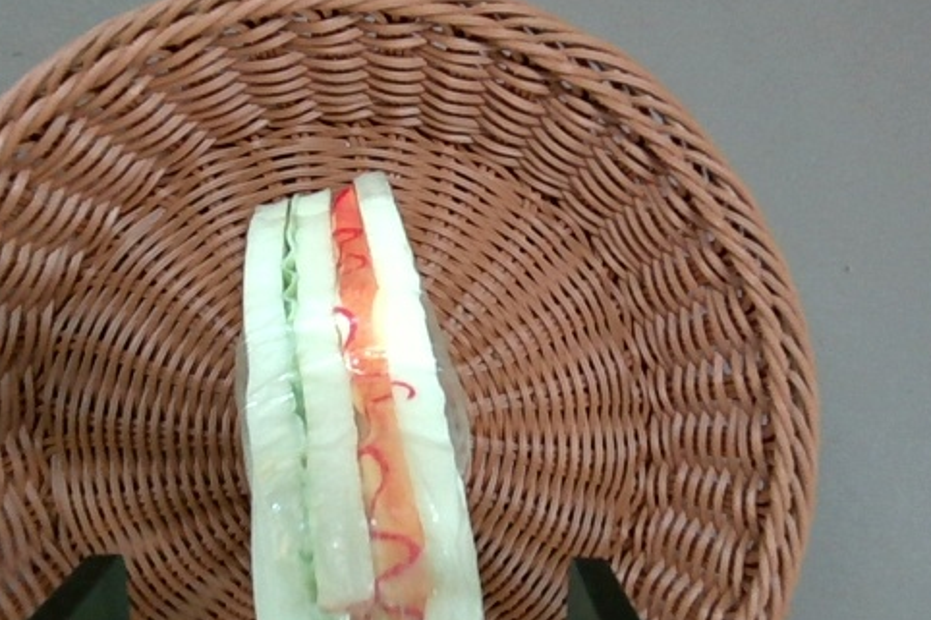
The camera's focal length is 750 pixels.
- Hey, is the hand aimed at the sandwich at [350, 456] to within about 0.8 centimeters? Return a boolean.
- false
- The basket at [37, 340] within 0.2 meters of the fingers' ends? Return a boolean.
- true
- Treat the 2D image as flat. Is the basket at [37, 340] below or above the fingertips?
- Above.
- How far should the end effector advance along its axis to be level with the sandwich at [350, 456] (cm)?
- Roughly 1.6 centimeters.
